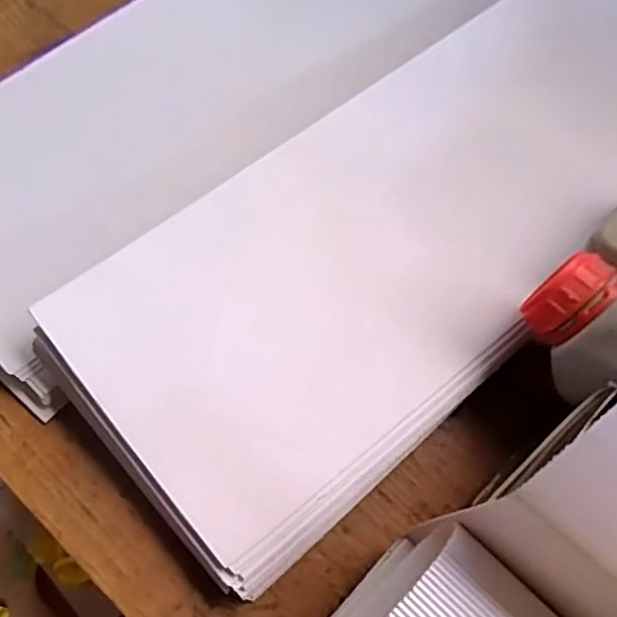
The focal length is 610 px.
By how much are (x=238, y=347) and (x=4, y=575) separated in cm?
93.2

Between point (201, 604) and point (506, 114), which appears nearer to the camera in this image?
point (201, 604)

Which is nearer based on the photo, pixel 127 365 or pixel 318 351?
pixel 127 365

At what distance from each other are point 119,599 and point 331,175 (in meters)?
0.35

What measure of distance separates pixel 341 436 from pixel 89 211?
0.883 ft

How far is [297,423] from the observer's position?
0.51 meters

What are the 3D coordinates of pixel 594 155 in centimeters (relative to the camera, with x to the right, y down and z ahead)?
(21.8, -11.5, 55.1)

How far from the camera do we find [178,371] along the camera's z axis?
1.518 feet

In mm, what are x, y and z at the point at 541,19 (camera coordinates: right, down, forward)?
(182, -231, 581)

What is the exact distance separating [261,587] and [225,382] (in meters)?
0.17

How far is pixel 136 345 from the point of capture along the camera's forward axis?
43.9cm

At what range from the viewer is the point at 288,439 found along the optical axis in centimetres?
50.3

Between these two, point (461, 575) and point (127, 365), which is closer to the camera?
point (461, 575)

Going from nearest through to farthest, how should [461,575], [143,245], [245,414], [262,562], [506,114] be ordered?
[461,575], [262,562], [143,245], [245,414], [506,114]

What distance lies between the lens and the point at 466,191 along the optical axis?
53.9 cm

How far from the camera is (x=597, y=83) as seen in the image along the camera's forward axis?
567mm

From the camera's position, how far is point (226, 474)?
18.75 inches

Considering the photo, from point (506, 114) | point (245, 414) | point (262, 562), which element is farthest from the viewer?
point (506, 114)

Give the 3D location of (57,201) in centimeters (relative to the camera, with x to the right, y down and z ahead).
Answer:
(-18.1, -7.6, 42.7)

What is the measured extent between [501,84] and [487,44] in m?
0.04

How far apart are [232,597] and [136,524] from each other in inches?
3.17

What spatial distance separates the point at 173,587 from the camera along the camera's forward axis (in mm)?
376

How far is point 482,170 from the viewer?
1.781 feet
